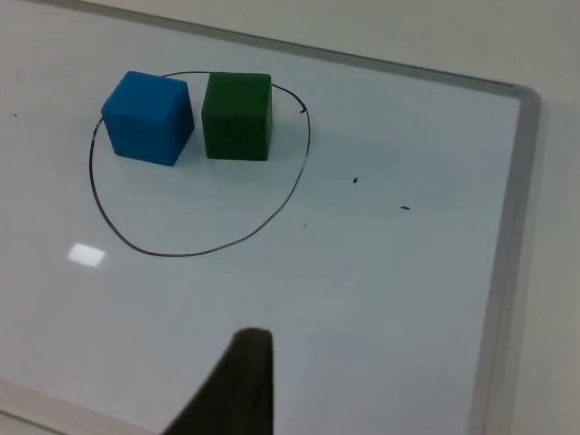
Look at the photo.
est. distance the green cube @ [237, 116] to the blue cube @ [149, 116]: 6 centimetres
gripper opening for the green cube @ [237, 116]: 5 centimetres
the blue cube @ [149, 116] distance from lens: 48 centimetres
